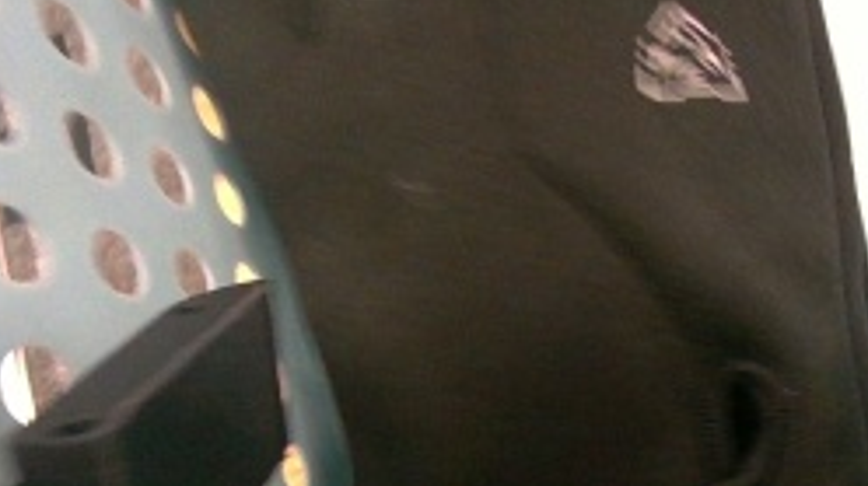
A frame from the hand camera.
Input: Range to the printed logo at pixel (684,61), in inches? Tell me briefly.
Output: It's roughly 4.2 inches from the lens.
Input: need width of the printed logo at pixel (684,61)
In inches, please. Tell me briefly.
Output: Maybe 0.5 inches.
